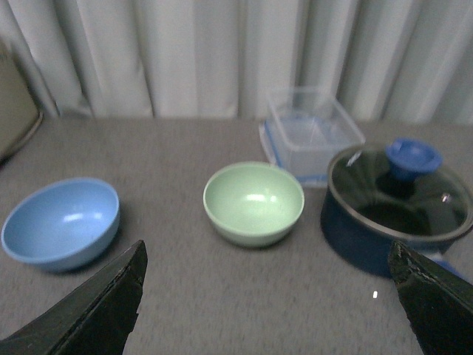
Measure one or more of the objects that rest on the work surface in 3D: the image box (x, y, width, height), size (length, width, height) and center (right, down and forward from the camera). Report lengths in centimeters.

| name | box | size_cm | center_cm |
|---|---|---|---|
| green bowl | [203, 162, 101, 85] | [12.9, 12.4, 5.7] | [2.2, 4.3, 40.4] |

